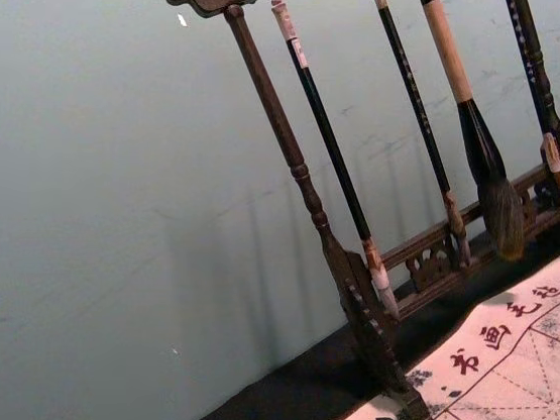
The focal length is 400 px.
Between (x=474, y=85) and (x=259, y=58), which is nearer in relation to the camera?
(x=259, y=58)

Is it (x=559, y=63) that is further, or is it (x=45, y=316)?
(x=559, y=63)

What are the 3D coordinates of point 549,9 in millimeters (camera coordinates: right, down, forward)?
(322, -240, 453)

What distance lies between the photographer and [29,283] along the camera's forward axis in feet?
0.991

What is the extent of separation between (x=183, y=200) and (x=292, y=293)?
12.6cm

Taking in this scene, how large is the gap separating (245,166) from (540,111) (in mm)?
232

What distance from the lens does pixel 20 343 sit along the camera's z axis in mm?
304

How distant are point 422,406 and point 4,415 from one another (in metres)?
0.300

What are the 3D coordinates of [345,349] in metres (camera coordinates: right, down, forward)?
(0.048, 0.101, 0.292)

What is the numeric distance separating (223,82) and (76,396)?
0.276m

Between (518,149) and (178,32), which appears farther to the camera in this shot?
(518,149)

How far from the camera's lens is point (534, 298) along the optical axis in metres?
0.251

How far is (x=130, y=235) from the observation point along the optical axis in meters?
0.318

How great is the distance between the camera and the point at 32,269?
30.1 cm

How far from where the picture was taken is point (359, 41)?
35.7 cm

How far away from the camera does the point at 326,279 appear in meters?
0.368

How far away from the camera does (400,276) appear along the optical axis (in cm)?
29.7

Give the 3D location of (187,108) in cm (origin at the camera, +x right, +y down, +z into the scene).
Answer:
(-7.5, -8.2, 32.0)

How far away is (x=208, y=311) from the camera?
13.41 inches

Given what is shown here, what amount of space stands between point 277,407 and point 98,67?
27.6 centimetres

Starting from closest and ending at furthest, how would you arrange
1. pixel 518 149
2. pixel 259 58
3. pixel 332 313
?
pixel 259 58
pixel 332 313
pixel 518 149

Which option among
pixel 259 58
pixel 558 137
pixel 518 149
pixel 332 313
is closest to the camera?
pixel 259 58

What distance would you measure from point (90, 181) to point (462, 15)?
0.414 metres
